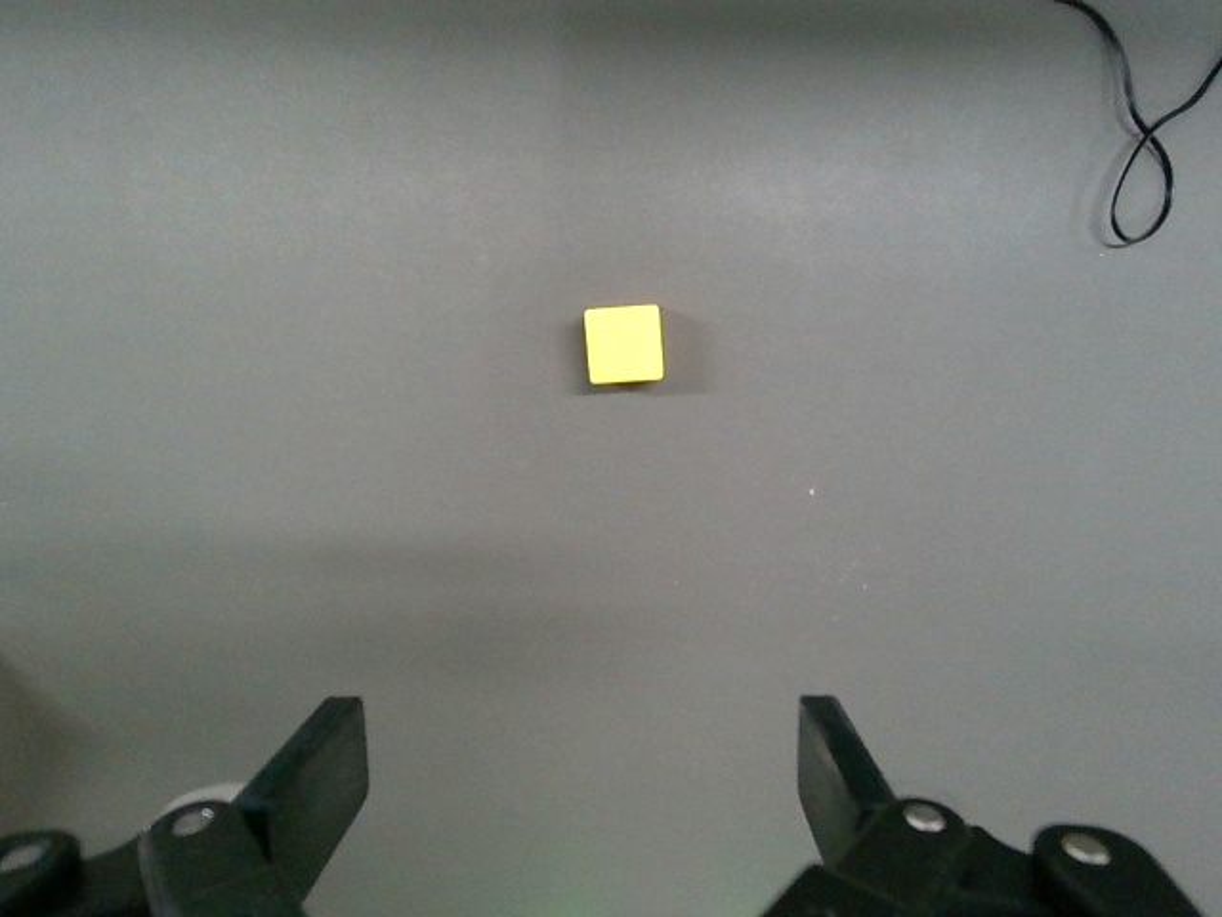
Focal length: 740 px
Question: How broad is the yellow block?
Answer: Approximately 5.0 centimeters

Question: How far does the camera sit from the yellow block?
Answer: Approximately 49.3 centimeters

